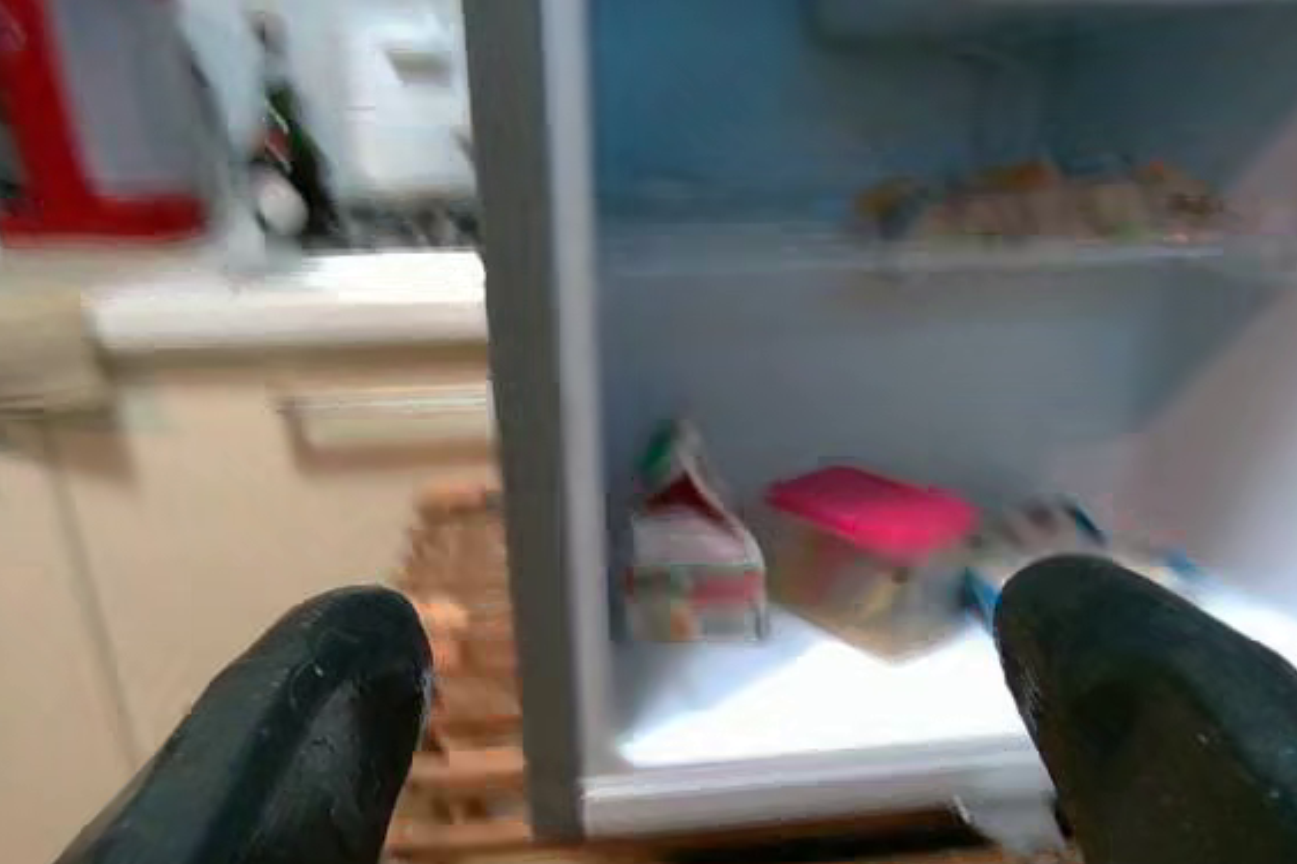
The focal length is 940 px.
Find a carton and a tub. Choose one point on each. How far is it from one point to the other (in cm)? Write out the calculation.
Carton: at (689, 554), depth ≈ 45.5 cm
Tub: at (865, 544), depth ≈ 45.6 cm
Gap in the image plane ≈ 8.5 cm
Depth gap = 45.6 - 45.5 = 0.1 cm
Distance = √(gap in the image plane² + depth gap²) = √(8.5² + 0.1²) = 8.5 cm
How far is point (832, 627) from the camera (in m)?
0.48
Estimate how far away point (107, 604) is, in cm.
81.3
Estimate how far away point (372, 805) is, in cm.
8.3
